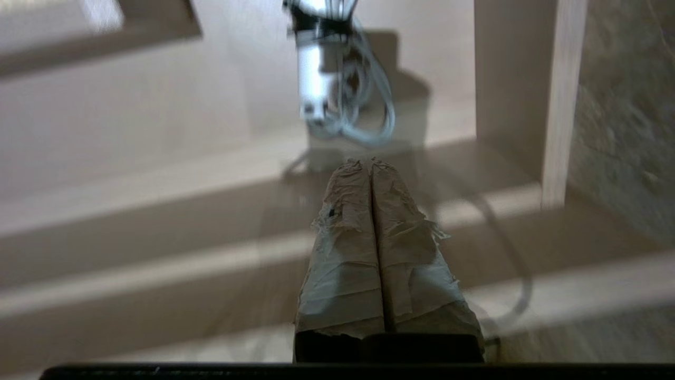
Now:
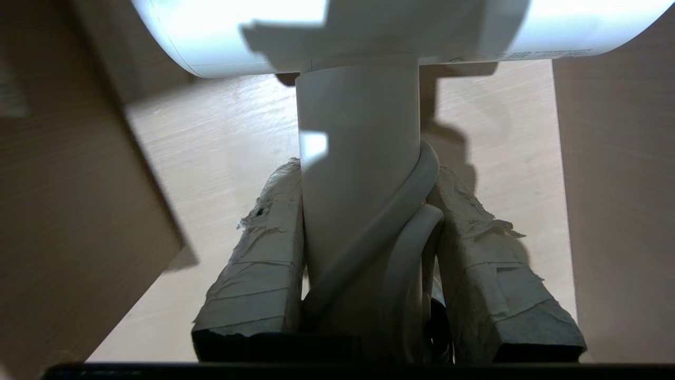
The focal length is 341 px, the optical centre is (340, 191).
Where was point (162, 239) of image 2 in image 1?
[179, 30]
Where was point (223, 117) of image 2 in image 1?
out of view
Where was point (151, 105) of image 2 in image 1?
out of view
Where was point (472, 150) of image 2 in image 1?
out of view
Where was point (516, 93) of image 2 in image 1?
out of view
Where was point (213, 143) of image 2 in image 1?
out of view
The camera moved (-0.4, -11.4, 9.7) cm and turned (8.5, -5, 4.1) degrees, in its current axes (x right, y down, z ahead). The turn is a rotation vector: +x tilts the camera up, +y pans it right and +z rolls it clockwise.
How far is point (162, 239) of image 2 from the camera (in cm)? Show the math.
Same point in image 1: (179, 30)
Lens distortion: small
With the camera's turn undone = (179, 30) rotated by (-8.5, 5, -4.1) degrees = (213, 102)
Disparity in y = 102 - 239 = -137 px
Pixels from centre = 102 - 191 = -89 px
Depth = (focal length × move down - pixels from centre × move ahead) / disparity = (341 × (-11.4) - (-89) × 9.7) / (-137) = (-3887.4 - (-863.3)) / (-137) = -3024.1 / (-137) = 22.1 cm
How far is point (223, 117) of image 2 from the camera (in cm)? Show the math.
Same point in image 1: out of view, so can't triangulate
Depth ≈ 20.6 cm
